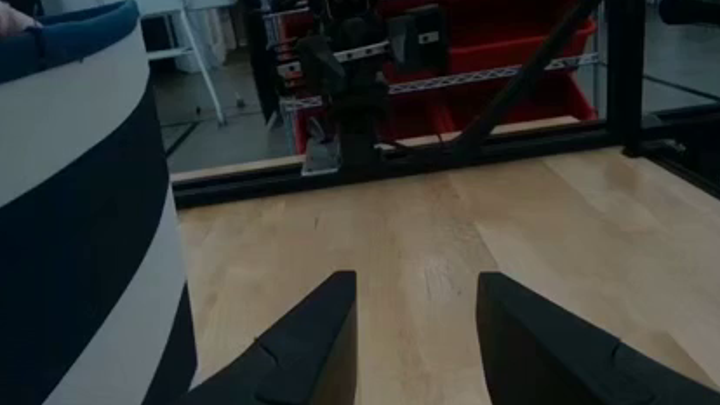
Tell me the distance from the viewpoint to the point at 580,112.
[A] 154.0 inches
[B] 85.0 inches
B
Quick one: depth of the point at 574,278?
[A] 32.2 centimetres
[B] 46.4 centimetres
B
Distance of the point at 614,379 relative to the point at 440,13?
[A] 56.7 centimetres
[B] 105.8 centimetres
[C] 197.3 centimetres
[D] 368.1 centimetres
A
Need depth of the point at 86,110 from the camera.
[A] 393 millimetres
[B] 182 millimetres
B
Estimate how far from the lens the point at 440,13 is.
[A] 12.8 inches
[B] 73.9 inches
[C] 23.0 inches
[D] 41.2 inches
C
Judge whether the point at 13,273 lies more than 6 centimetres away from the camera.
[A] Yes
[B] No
A
